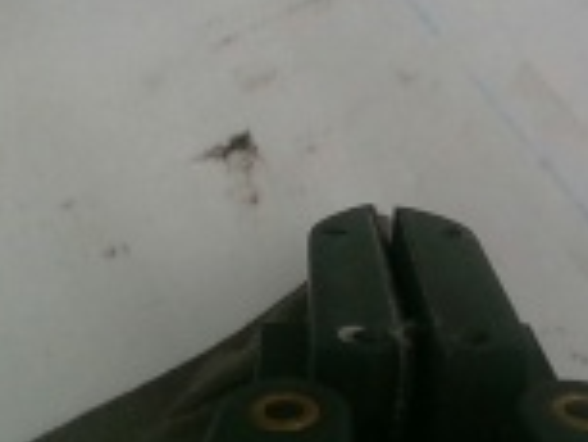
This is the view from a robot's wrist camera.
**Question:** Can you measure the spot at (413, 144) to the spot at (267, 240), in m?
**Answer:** About 0.028 meters.

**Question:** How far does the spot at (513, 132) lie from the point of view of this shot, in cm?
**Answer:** It's about 13.3 centimeters away.

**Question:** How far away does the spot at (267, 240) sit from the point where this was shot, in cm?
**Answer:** The camera is 12.7 centimeters from the spot at (267, 240).

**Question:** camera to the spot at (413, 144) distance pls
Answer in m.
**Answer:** 0.133 meters.

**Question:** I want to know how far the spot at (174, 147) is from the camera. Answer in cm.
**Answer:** Looks like 13.5 centimeters.

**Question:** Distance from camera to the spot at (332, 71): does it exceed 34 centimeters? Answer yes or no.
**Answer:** No

